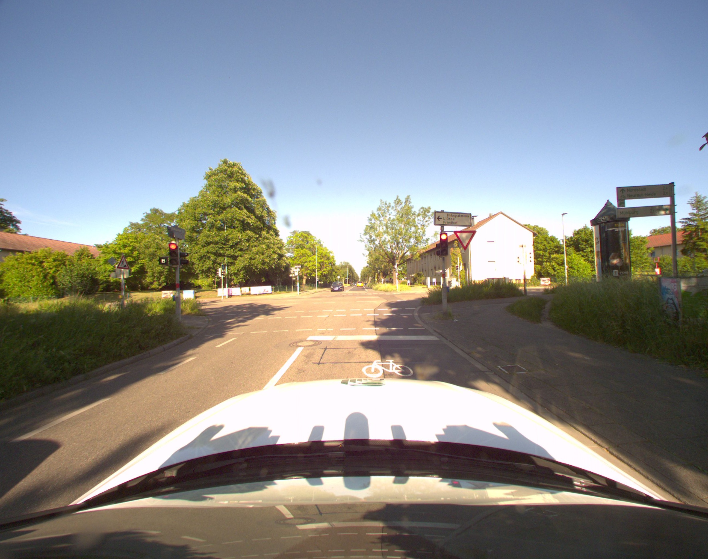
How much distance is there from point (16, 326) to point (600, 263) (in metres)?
24.2

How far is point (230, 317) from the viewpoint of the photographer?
12194mm

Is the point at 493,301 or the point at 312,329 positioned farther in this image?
the point at 493,301

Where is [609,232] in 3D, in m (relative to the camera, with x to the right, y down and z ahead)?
(14.62, -2.59, 15.44)

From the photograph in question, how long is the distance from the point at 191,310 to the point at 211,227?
61.0 feet

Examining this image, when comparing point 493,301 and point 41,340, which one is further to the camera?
point 493,301

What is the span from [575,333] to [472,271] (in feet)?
105

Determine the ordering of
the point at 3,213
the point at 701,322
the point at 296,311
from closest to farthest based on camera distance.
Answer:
the point at 701,322
the point at 296,311
the point at 3,213

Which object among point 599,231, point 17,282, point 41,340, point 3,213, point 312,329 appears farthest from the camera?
point 3,213

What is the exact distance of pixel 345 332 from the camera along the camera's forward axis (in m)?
7.71

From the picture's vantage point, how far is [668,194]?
513 centimetres

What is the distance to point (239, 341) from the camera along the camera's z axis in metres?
7.07

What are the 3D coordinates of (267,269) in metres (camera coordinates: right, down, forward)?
(-10.50, -0.96, 30.30)

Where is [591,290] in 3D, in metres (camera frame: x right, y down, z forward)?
(5.66, 0.30, 6.45)

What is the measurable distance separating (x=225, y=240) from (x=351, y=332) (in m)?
27.2

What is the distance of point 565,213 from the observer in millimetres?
31775

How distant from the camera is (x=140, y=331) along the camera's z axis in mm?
6116

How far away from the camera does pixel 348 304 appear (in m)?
16.4

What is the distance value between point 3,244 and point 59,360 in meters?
53.4

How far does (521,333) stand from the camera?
21.7 ft

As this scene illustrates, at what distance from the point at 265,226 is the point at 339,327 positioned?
29554 millimetres

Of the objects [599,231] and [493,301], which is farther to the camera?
[599,231]

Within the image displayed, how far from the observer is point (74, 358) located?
4.59 m
